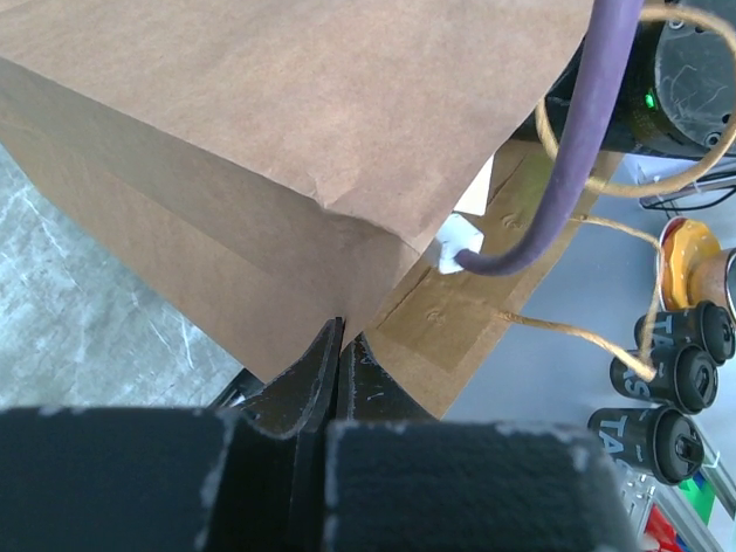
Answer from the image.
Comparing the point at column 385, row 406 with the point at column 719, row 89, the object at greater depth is the point at column 719, row 89.
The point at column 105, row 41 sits 0.140 m from the camera.
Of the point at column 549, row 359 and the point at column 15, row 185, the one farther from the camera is the point at column 549, row 359.
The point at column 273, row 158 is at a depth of 0.107 m.
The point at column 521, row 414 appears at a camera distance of 0.544 m.
